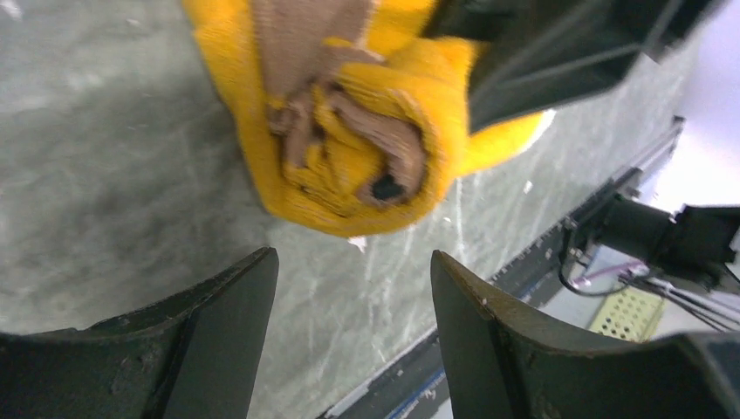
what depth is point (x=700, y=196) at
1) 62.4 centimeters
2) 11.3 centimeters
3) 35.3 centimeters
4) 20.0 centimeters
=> 1
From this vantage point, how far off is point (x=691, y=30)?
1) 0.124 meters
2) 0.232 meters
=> 1
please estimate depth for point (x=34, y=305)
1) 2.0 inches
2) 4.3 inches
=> 2
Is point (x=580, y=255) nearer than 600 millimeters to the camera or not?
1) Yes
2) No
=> 1
